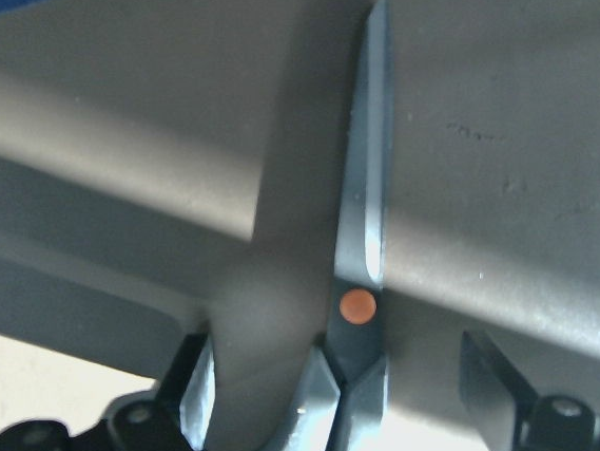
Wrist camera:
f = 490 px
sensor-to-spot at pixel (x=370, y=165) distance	134 millimetres
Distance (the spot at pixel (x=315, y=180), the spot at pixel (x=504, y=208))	54 millimetres
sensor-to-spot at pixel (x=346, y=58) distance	130 millimetres
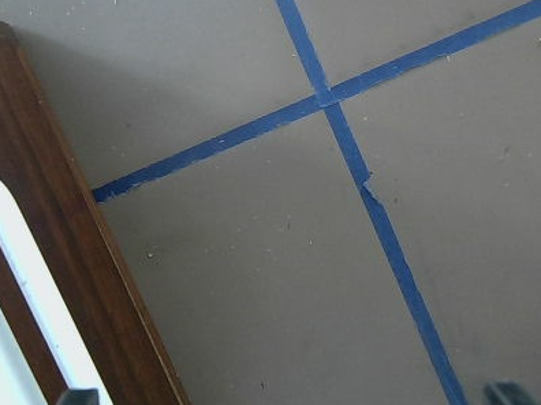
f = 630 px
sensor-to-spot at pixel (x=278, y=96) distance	374 millimetres
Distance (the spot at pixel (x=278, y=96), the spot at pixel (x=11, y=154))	153 millimetres
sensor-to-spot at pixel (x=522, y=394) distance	141 millimetres
